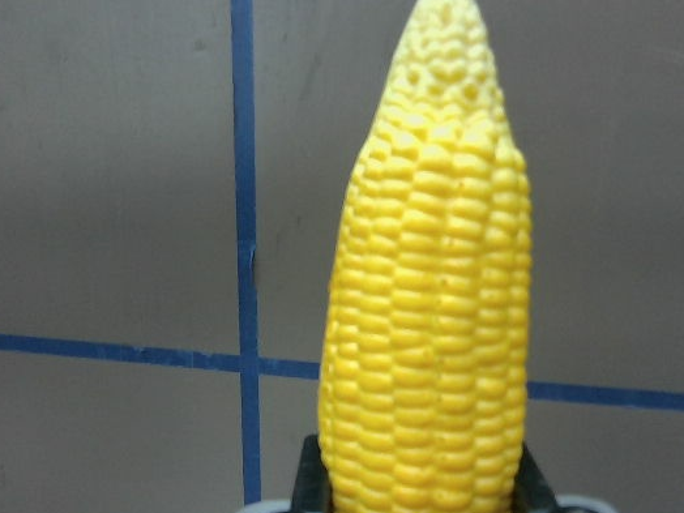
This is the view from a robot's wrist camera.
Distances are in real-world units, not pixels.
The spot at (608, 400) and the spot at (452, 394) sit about 20.8 centimeters from each other.
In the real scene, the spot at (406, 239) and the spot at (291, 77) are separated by 17.9 centimeters, point to point.
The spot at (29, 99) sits 29.5 centimeters from the camera.
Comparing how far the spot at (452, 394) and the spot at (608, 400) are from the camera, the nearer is the spot at (452, 394).
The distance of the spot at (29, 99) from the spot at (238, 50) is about 10.8 centimeters.
